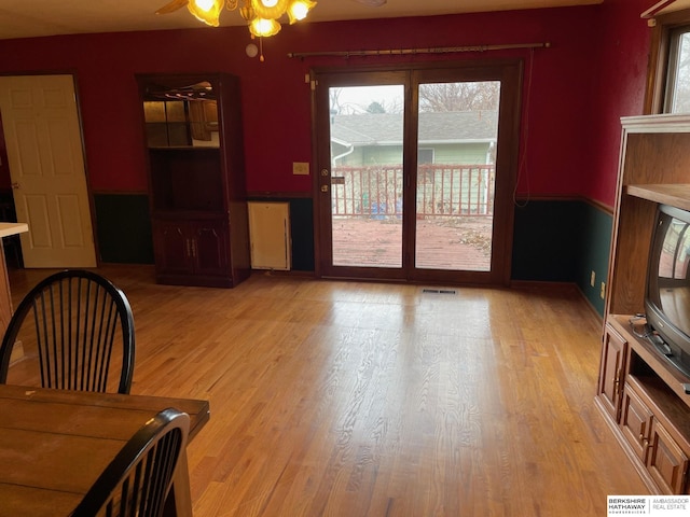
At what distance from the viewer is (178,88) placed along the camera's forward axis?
441 cm

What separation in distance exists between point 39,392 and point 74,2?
3657 mm

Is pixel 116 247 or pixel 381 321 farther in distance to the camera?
pixel 116 247

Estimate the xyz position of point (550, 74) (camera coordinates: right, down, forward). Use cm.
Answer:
(175, -156, 416)

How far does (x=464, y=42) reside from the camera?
4219 millimetres

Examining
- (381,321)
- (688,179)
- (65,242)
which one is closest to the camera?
(688,179)

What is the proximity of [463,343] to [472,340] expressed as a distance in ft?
0.28

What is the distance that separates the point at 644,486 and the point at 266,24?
2.68m

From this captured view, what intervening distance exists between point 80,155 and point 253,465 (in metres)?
4.41

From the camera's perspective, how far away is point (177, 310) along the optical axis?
4.10 meters

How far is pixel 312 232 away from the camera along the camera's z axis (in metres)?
4.93

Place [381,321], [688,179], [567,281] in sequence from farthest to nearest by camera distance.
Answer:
[567,281]
[381,321]
[688,179]

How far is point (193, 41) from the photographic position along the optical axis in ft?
15.5

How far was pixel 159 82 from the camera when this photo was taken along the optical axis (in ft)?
14.6

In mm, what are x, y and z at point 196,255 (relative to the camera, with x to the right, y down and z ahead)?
(-1428, -26, 4719)

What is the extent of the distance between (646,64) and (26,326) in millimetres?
4649

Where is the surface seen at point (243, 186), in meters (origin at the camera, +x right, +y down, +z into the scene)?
(-1.02, -0.72, 4.91)

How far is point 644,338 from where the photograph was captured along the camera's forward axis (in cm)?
212

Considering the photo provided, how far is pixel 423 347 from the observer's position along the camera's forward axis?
10.8 ft

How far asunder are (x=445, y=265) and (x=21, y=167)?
180 inches

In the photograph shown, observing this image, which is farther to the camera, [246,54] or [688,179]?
[246,54]

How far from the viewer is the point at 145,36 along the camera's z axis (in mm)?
4816

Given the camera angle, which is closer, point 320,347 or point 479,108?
point 320,347
